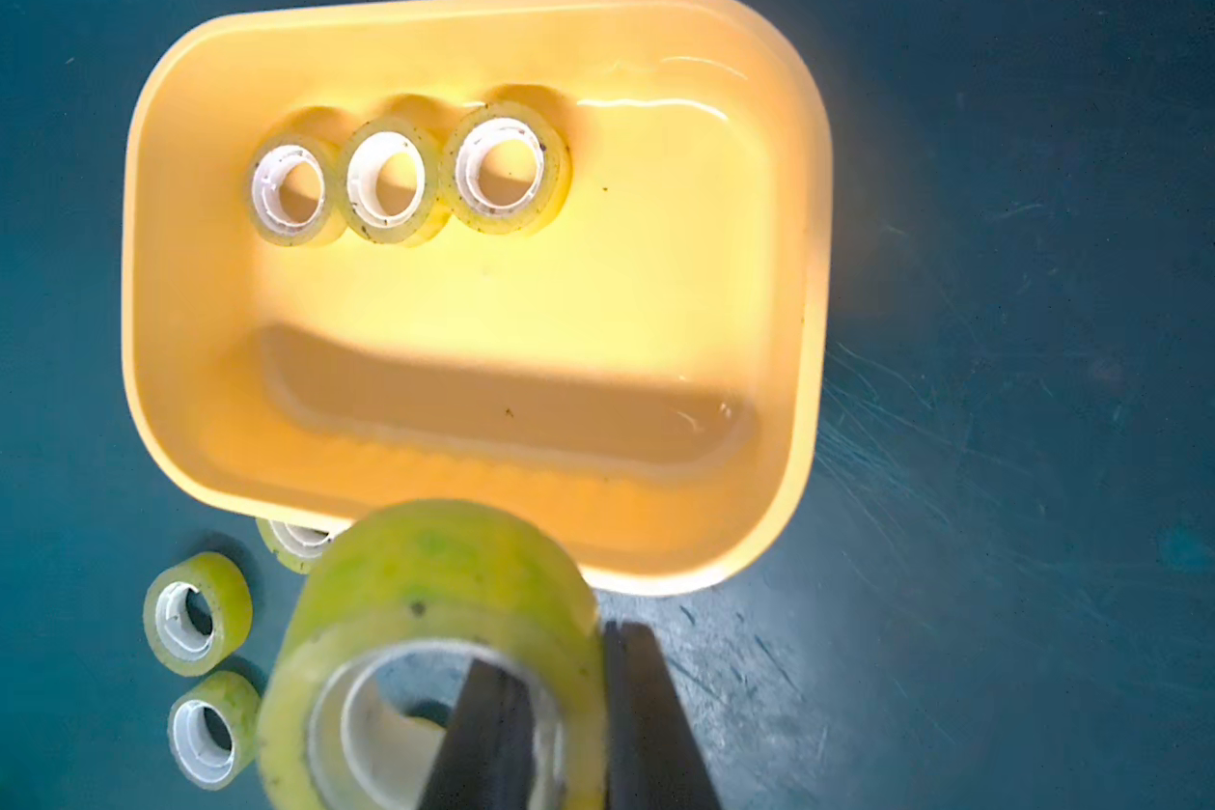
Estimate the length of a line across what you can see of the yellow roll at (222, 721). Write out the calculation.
Physical size ≈ 4.9 cm
Edge pixels: (178, 766), (255, 689)
Size in the image = √((255 − 178)² + (766 − 689)²) = 109 px
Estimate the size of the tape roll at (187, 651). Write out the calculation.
Physical size ≈ 5.4 cm
Edge pixels: (149, 642), (248, 587)
Size in the image = √((248 − 149)² + (642 − 587)²) = 113 px
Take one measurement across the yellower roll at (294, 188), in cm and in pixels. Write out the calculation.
Physical size ≈ 3.4 cm
Edge pixels: (247, 194), (331, 185)
Size in the image = √((331 − 247)² + (194 − 185)²) = 84 px
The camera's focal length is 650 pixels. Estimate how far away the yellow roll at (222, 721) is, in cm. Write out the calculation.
Depth = focal length × physical size / size in the image = 650 × 4.9 / 109 = 29.2 cm
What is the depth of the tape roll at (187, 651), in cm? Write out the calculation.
Depth = focal length × physical size / size in the image = 650 × 5.4 / 113 = 31.1 cm
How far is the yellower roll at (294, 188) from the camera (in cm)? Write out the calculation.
Depth = focal length × physical size / size in the image = 650 × 3.4 / 84 = 26.3 cm
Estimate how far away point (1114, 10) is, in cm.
20.5
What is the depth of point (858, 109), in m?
0.226
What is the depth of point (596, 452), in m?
0.255
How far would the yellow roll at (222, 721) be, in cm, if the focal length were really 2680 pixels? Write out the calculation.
Depth = focal length × physical size / size in the image = 2680 × 4.9 / 109 = 120.5 cm
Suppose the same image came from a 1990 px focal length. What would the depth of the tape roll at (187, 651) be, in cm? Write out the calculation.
Depth = focal length × physical size / size in the image = 1990 × 5.4 / 113 = 95.1 cm
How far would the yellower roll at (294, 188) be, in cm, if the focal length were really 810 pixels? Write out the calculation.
Depth = focal length × physical size / size in the image = 810 × 3.4 / 84 = 32.8 cm
